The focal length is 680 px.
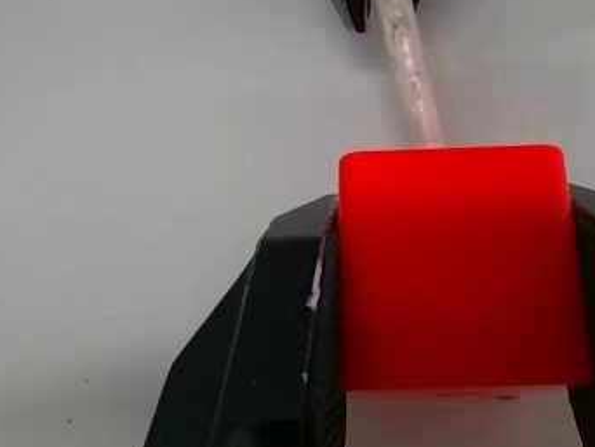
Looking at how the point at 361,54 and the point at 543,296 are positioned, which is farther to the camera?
the point at 361,54

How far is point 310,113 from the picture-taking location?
0.349 ft

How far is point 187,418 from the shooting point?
64mm

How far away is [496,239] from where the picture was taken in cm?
7.8

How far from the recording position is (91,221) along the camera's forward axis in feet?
0.349

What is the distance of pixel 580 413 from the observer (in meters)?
0.080

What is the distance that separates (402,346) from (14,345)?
5.8 centimetres

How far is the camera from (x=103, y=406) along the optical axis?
10.0cm

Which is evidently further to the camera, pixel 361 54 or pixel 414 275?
pixel 361 54

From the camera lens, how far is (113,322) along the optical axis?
10.2cm

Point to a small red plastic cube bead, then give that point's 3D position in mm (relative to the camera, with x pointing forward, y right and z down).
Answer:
(460, 261), at (78, 19, 4)

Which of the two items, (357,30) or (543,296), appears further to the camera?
(357,30)

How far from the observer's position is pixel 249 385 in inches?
2.48

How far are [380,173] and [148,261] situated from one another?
0.132ft

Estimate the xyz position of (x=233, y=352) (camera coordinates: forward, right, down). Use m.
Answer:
(0.066, -0.006, 0.012)

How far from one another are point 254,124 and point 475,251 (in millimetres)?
44

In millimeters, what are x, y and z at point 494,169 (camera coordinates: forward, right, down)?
(80, 24, -6)

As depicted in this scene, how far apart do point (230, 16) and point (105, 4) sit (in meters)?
0.022
